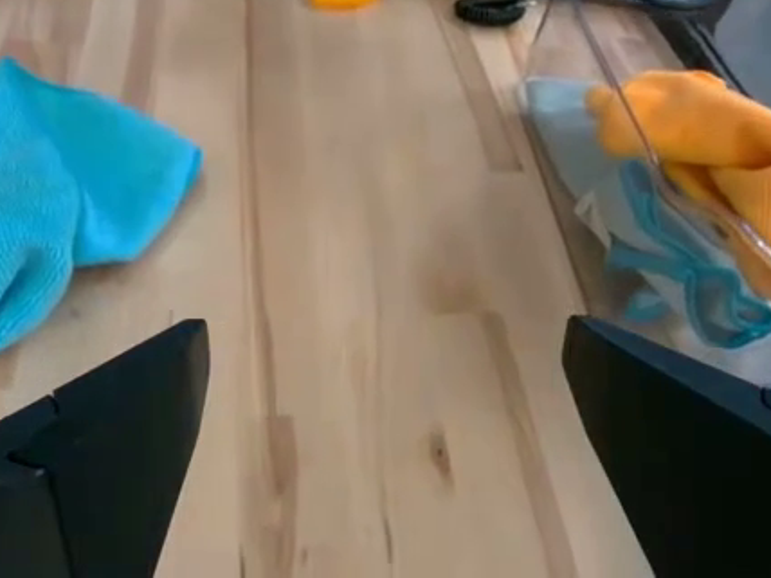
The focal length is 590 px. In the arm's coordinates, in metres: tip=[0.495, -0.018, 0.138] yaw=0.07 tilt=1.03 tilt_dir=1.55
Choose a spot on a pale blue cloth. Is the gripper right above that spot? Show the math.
Pale blue cloth: pixel (712, 296)
Going straight down, the gripper lands at: (317, 530)
Offset right in the picture ~ 0.160 m
Offset up in the picture ~ 0.084 m
Picture right, in the arm's axes = (cos(yaw), sin(yaw)) = (cos(0.07), sin(0.07)) = (0.998, 0.070)
Picture up, in the arm's axes = (-sin(yaw), cos(yaw)) = (-0.070, 0.998)
Move = offset right * picture right + offset up * picture up = 0.160 * (0.998, 0.070) + 0.084 * (-0.070, 0.998) = (0.154, 0.095) m
Goal = tip + move = (0.495, -0.018) + (0.154, 0.095) = (0.649, 0.077) m
Length of the move = sqrt(0.154**2 + 0.095**2) = 0.181 m
Lined up (within 0.02 m)? 0.181 >= 0.02, so no
